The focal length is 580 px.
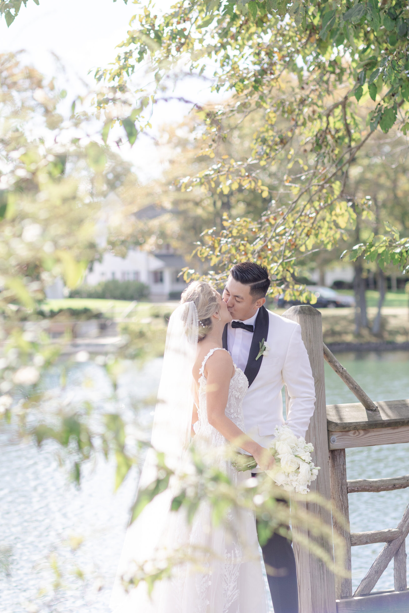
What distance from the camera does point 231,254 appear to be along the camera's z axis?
483 cm

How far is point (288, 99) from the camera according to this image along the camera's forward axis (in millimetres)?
5482

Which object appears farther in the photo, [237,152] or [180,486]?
[237,152]

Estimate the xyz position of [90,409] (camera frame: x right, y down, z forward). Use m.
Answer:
(-0.17, 0.15, 0.87)

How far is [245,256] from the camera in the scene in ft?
15.6

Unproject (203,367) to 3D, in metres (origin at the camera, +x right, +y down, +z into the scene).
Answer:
(0.00, 0.30, 2.82)

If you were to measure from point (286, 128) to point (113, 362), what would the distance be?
4930mm

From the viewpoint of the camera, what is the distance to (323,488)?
299 centimetres

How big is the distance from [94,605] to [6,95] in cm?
494

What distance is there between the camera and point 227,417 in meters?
2.78

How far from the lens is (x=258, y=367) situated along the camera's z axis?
3.04 m

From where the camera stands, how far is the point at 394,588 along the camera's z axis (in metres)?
3.28

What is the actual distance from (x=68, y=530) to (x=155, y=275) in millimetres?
48418

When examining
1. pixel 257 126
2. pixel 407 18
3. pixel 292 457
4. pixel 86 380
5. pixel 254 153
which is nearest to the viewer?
pixel 86 380

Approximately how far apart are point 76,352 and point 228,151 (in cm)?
1815

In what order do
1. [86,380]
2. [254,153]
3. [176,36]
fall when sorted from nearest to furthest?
[86,380] → [176,36] → [254,153]

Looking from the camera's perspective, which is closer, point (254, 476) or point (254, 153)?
point (254, 476)

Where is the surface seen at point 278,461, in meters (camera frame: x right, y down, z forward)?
(0.34, 0.72, 2.70)

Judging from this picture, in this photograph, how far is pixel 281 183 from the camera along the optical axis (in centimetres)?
649

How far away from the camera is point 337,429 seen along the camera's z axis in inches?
119

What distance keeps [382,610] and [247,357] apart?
58.7 inches

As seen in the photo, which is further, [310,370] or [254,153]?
[254,153]

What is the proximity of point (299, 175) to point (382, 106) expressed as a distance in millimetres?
1298
